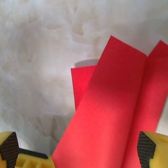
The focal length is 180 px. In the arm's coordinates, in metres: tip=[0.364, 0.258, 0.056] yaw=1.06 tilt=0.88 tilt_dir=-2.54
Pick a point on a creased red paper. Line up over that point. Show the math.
Creased red paper: pixel (118, 107)
Spot straight below the gripper: (112, 125)
Offset right in the image: about 0.002 m
Offset up in the image: about 0.011 m
Image right, in the arm's axes = (cos(yaw), sin(yaw)) = (cos(1.06), sin(1.06)) = (0.489, 0.872)
Image up, in the arm's axes = (-sin(yaw), cos(yaw)) = (-0.872, 0.489)
Move = offset right * image right + offset up * image up = 0.002 * (0.489, 0.872) + 0.011 * (-0.872, 0.489) = (-0.009, 0.007) m
Target = tip + move = (0.364, 0.258) + (-0.009, 0.007) = (0.355, 0.265) m
Length of the move = sqrt((-0.009)^2 + 0.007^2) = 0.011 m
Lined up already (within 0.02 m)? 0.011 < 0.02, so yes
